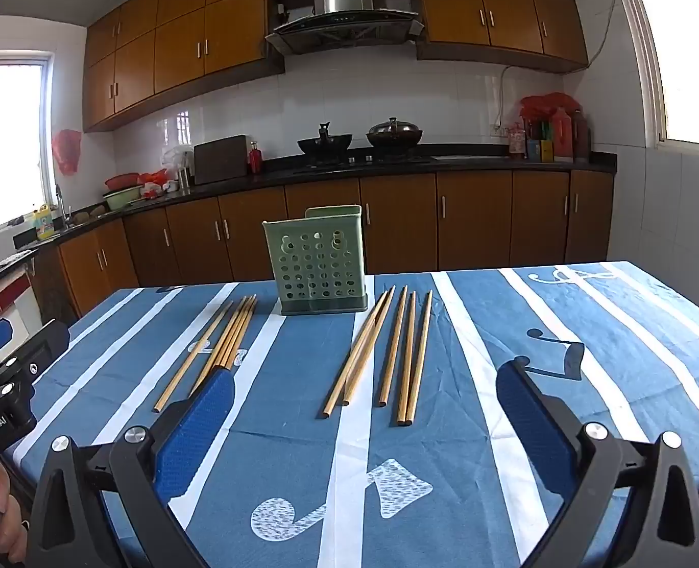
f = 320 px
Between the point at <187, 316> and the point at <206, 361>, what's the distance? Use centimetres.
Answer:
15.9 cm
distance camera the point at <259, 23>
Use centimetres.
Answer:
132.1 cm
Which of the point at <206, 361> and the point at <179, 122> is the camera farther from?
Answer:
the point at <179, 122>
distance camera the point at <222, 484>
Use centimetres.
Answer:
20.7 cm
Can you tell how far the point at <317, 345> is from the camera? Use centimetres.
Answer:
39.2 cm
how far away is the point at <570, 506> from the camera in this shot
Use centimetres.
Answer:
3.8 cm
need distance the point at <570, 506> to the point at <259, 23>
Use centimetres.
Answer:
210.2 cm
